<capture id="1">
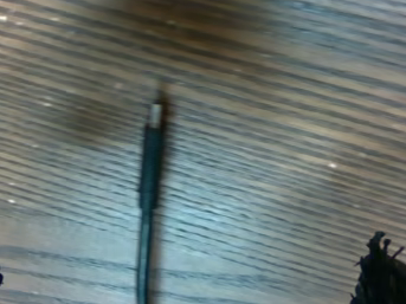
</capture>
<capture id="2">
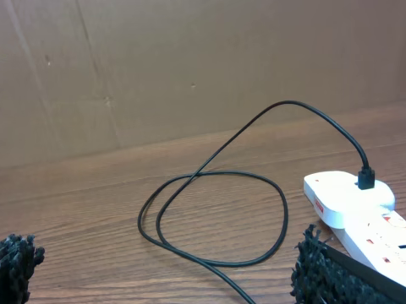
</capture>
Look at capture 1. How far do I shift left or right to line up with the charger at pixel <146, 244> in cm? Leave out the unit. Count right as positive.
-1.1
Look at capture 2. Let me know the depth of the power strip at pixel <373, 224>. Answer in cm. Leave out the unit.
27.6
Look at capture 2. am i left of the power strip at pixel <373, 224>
yes
